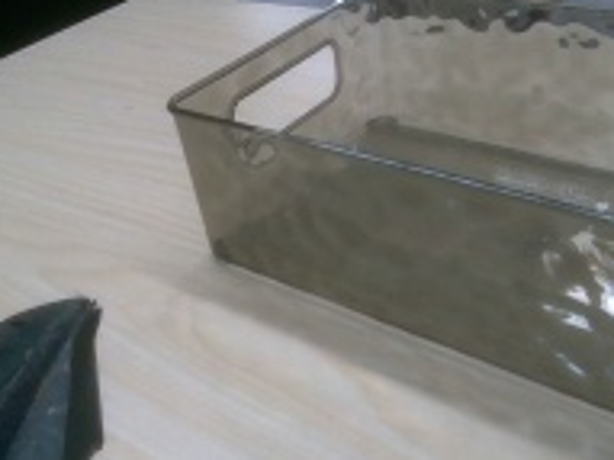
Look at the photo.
(1) Work out how far the bin at (x=458, y=204) is from the camera's viewpoint.
Options: 2.6 inches | 8.5 inches | 3.9 inches | 5.8 inches
Solution: 8.5 inches
(2) How far is the point at (x=123, y=291) from me, looking through this camera?
Options: 18.4 inches | 12.5 inches
Solution: 12.5 inches
(3) The point at (x=339, y=281) is how far from the camera?
Options: 48.8 inches | 5.2 inches | 10.9 inches | 23.1 inches
Solution: 10.9 inches
(4) I'd like to know how much farther the point at (x=265, y=107) is than the point at (x=390, y=323) from where the camera is.
Options: 2.5 inches | 4.2 inches | 11.9 inches | 7.1 inches
Solution: 7.1 inches
(5) Which of the point at (x=233, y=387) and the point at (x=188, y=181) is the camera farther from?
Options: the point at (x=233, y=387) | the point at (x=188, y=181)
Solution: the point at (x=188, y=181)
